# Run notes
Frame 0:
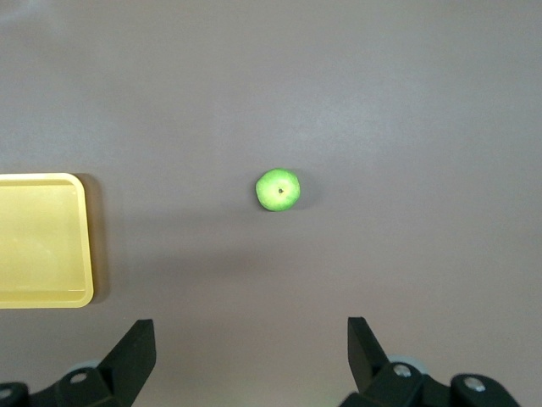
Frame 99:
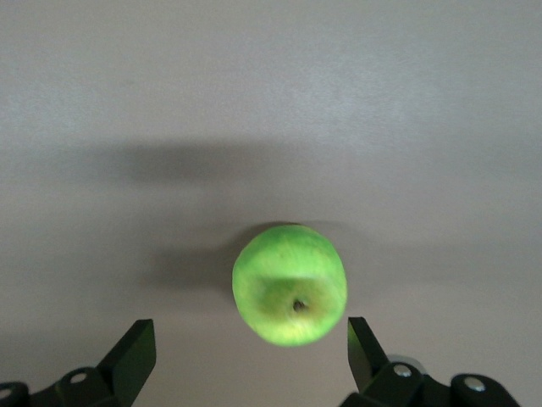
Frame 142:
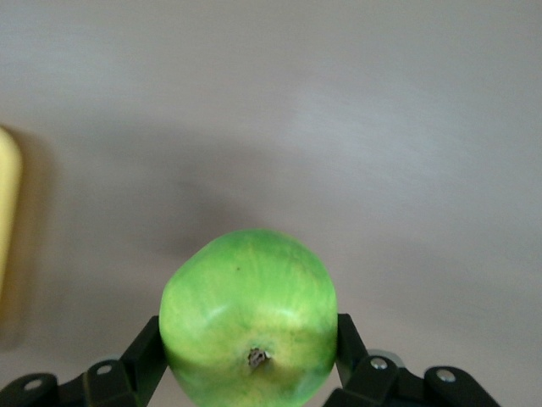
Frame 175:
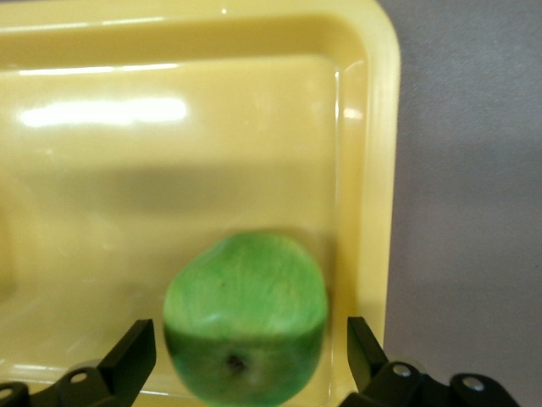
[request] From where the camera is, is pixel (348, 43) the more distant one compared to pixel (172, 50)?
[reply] no
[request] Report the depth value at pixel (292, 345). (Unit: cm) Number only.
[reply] 13.2
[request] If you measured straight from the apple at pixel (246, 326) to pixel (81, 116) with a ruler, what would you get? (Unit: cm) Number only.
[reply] 15.5
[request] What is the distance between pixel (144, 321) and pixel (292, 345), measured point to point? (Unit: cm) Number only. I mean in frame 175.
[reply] 6.5
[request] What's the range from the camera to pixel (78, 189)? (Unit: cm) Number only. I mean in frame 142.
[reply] 34.1
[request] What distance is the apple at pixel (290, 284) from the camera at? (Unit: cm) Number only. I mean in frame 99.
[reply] 19.8
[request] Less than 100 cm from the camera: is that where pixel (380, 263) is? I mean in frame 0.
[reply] yes
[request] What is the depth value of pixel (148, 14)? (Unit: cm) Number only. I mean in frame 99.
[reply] 22.2
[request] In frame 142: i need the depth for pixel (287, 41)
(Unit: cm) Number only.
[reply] 30.3
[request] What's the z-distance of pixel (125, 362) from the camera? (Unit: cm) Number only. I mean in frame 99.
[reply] 11.9
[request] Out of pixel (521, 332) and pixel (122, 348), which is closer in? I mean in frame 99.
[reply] pixel (122, 348)
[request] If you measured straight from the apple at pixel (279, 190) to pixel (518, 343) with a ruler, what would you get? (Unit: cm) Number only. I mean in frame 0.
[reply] 57.2
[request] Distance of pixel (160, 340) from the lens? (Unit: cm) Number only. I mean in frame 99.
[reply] 28.0
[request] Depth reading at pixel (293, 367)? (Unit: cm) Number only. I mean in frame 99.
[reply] 28.5
